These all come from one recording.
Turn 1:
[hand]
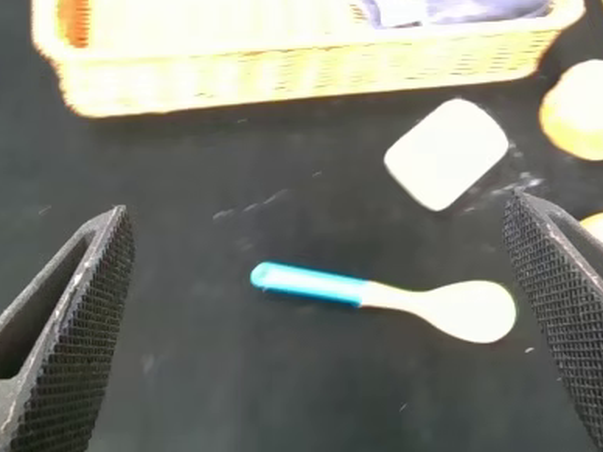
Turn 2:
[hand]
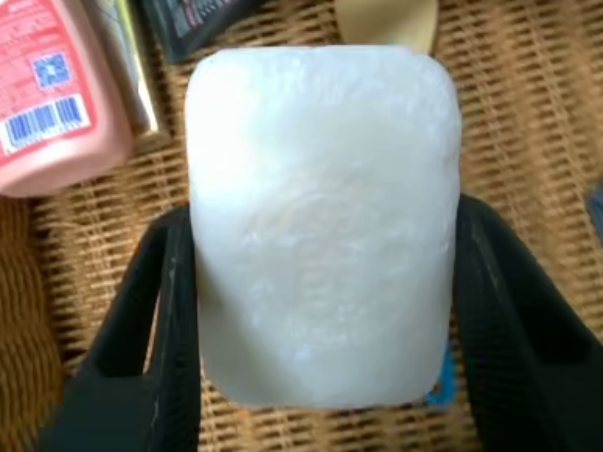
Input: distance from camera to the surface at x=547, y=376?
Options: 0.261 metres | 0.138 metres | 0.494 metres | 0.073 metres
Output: 0.073 metres
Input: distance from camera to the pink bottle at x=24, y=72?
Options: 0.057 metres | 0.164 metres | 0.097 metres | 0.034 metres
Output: 0.164 metres
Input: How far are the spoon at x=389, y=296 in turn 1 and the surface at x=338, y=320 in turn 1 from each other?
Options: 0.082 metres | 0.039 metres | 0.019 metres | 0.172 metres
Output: 0.039 metres
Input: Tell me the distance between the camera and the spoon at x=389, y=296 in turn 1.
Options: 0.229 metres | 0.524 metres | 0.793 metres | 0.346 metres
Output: 0.346 metres
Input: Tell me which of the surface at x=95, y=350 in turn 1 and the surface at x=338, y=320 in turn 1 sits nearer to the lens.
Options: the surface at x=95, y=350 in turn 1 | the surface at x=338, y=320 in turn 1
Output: the surface at x=95, y=350 in turn 1
